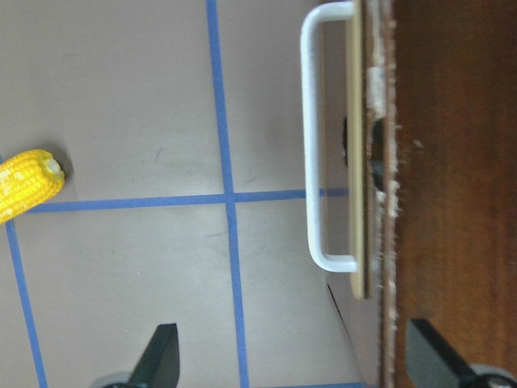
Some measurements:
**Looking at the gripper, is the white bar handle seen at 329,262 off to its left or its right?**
Right.

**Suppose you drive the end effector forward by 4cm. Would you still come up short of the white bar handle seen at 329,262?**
Yes.

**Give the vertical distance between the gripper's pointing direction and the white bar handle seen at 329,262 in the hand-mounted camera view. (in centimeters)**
0.3cm up.

